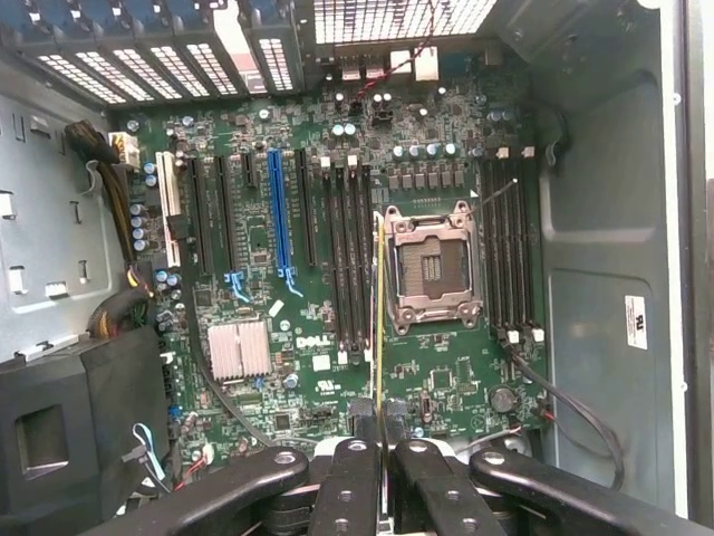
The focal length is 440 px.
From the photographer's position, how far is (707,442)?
216 millimetres

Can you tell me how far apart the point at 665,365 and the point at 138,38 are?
1.089ft

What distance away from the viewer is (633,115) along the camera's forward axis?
245mm

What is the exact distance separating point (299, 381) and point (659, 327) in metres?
0.251

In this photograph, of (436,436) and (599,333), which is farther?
(436,436)

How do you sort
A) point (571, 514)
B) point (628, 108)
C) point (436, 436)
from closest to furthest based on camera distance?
1. point (571, 514)
2. point (628, 108)
3. point (436, 436)

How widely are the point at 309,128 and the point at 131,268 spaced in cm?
17.0

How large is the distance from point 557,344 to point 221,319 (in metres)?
0.271

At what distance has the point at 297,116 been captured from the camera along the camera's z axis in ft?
1.127

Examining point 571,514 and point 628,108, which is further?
point 628,108

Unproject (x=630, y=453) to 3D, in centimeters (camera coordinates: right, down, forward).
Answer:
(17.3, 11.3, 27.3)

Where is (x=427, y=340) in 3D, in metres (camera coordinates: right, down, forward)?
(0.059, 0.055, 0.361)

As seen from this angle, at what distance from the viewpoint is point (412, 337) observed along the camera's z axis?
1.183ft

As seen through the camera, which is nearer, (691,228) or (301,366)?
(691,228)

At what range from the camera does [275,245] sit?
0.349 metres

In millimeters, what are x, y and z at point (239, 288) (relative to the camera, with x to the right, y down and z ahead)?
(-90, 12, 341)

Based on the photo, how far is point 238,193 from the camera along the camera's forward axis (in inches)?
13.59

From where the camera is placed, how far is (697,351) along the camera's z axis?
212 mm

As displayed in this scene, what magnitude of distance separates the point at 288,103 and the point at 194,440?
0.923ft

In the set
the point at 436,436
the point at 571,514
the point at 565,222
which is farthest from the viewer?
the point at 436,436

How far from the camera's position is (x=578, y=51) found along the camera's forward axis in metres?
0.272

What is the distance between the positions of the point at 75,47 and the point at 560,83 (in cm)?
30.7

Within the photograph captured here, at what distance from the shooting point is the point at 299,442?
14.22 inches
